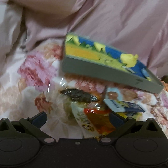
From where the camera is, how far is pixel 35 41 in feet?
0.863

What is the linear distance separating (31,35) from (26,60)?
0.104 meters

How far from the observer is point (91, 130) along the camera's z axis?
168 mm

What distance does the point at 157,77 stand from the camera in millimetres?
776

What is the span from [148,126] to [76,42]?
1.184ft

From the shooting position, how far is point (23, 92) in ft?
0.586

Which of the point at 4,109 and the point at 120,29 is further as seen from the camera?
the point at 120,29

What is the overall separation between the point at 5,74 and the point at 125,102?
13.06 inches

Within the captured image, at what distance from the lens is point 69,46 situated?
1.015 feet

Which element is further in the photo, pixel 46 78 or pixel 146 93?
pixel 146 93

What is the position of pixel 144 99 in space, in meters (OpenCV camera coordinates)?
(0.203, 0.050, 0.278)

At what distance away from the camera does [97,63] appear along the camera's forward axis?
0.173 metres

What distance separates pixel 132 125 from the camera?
0.076 meters

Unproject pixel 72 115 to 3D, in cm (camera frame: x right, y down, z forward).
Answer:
(-2.3, 6.5, 19.1)

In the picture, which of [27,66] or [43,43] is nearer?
[27,66]

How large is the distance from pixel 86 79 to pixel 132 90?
0.470 ft

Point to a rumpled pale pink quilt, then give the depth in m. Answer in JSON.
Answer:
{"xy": [104, 28], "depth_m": 0.439}

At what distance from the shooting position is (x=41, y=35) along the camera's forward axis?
0.273 metres
